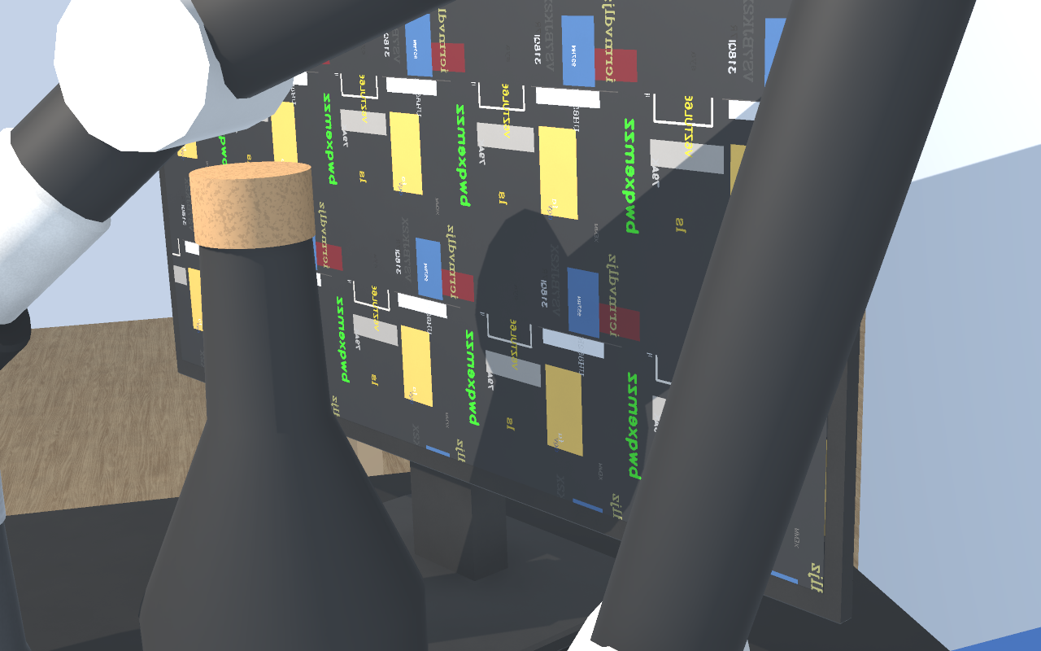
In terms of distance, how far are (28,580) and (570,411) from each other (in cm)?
36.7

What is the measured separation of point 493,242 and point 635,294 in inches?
3.92

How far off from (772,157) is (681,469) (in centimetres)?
10.3

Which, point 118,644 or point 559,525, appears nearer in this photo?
point 118,644

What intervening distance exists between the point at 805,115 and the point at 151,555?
599mm

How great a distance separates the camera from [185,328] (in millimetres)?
990

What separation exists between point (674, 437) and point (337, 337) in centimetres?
42.3

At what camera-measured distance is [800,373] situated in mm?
437

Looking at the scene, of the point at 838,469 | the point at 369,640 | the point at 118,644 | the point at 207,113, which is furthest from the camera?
the point at 118,644

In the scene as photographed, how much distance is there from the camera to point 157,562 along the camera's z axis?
0.375m

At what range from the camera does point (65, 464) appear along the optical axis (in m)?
3.292

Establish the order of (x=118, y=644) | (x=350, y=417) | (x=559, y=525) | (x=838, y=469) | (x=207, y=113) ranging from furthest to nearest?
(x=559, y=525)
(x=350, y=417)
(x=118, y=644)
(x=838, y=469)
(x=207, y=113)

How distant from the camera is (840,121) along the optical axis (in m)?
0.411

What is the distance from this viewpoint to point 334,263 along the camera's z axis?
2.748 ft

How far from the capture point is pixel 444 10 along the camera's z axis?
72.1 cm

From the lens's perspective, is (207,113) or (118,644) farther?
(118,644)

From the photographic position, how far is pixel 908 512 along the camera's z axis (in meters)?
1.042

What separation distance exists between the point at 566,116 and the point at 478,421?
7.13 inches

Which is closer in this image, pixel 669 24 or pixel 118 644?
pixel 669 24

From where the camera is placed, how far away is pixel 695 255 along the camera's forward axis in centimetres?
62.6

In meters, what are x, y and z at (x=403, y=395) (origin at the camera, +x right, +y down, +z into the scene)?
(-0.066, 0.039, 0.811)

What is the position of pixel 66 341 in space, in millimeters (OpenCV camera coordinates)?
(-1385, 48, 4382)

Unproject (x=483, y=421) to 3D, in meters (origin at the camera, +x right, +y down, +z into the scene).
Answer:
(-0.020, 0.051, 0.761)
